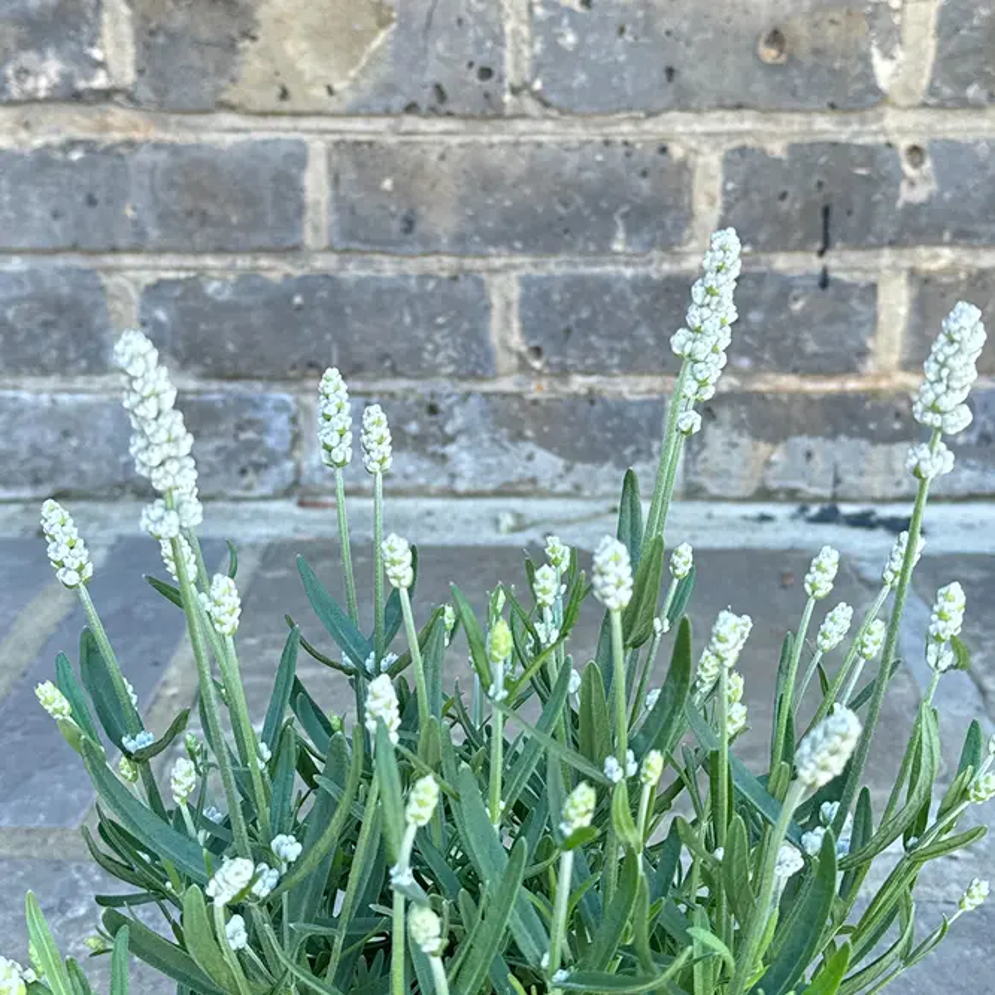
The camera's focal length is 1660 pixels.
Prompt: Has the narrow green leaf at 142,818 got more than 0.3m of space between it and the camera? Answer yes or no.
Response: yes

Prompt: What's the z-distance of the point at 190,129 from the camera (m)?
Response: 1.004

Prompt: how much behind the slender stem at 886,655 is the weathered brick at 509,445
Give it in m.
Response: 0.684

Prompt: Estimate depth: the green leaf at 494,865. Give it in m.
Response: 0.377

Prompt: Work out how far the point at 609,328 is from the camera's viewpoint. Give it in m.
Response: 1.044

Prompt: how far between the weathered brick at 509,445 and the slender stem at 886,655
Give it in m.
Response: 0.693

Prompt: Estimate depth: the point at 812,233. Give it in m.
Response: 1.015

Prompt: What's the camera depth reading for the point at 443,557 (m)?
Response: 1.007

